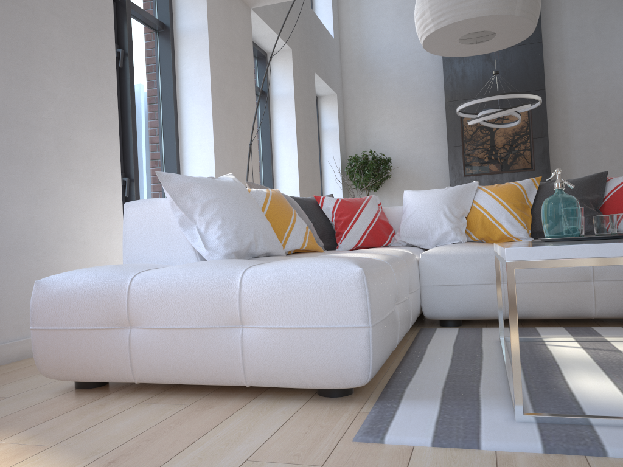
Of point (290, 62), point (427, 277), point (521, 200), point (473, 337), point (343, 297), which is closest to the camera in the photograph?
point (343, 297)

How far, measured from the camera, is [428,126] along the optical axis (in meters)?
9.11

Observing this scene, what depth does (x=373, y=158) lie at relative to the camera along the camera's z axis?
896 centimetres

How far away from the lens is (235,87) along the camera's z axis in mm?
5181

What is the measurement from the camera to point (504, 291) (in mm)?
2723

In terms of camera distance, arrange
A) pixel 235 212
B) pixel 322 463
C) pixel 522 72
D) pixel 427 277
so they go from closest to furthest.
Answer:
1. pixel 322 463
2. pixel 235 212
3. pixel 427 277
4. pixel 522 72

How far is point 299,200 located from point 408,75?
630cm

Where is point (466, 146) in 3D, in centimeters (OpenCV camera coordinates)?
(247, -138, 859)

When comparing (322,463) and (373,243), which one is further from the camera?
(373,243)

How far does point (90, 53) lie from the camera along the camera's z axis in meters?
3.23

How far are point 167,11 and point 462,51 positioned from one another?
298cm

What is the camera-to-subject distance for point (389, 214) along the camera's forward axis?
383 cm

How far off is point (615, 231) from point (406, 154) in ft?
24.5

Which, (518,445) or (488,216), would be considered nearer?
(518,445)

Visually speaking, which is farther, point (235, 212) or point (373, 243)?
point (373, 243)

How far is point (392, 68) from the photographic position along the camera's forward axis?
30.5ft

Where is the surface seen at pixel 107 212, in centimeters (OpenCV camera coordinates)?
(-124, -13, 329)

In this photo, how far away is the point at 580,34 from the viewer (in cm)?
842

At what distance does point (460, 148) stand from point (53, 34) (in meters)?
6.84

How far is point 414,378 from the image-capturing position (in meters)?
1.81

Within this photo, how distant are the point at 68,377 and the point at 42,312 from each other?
0.25m

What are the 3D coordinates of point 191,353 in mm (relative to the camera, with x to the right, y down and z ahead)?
(-387, 387, 1737)

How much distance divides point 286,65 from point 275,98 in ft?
1.44
